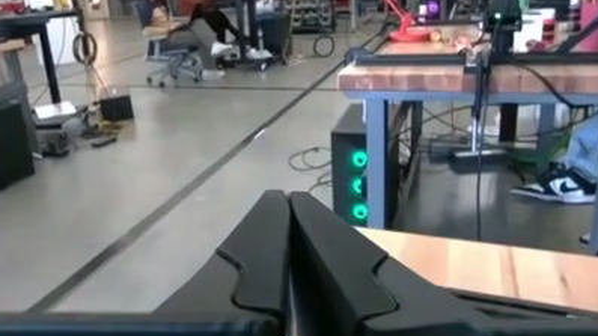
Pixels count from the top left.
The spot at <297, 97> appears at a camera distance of 4.37 meters.
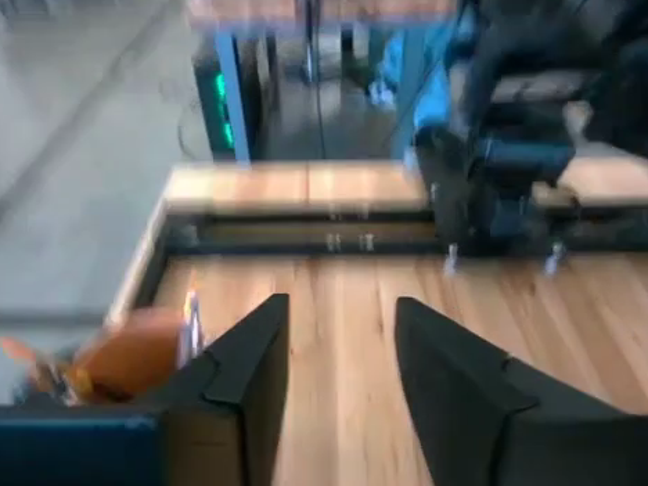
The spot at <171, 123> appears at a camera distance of 2.46 meters.
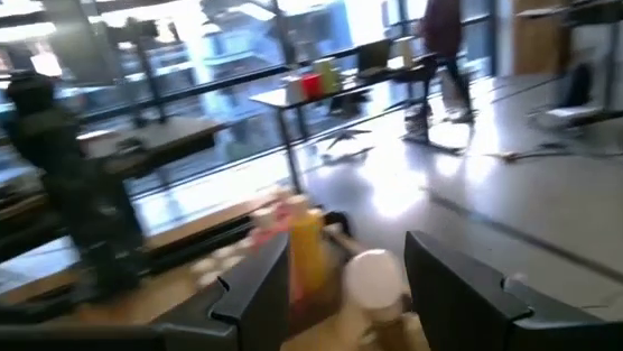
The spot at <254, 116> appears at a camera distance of 3.67 meters.
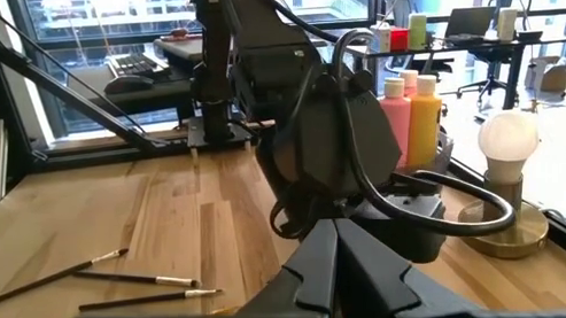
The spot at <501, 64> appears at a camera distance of 3.51 meters.
